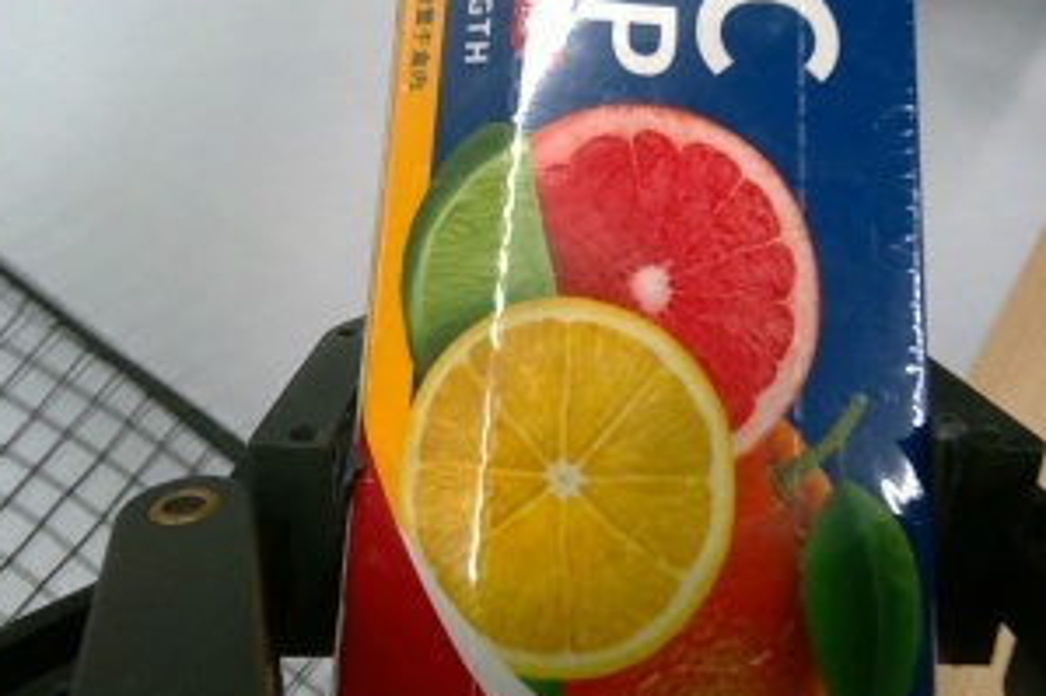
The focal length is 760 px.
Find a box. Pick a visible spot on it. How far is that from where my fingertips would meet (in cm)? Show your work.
Where the fingertips would meet: at (596, 370), depth ≈ 11.2 cm
Box: at (638, 568), depth ≈ 7.0 cm
Ahead = object depth − fingertip depth = 7.0 − 11.2 = -4.2 cm
Right of the fingertips ≈ 0.0 cm
Down from the fingertips ≈ 1.8 cm
Distance = √(ahead² + right² + down²) = √((-4.2)² + 0.0² + 1.8²) = 4.6 cm
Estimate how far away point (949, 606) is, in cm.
7.6
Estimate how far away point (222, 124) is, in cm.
27.1
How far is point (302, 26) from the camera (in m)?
0.285
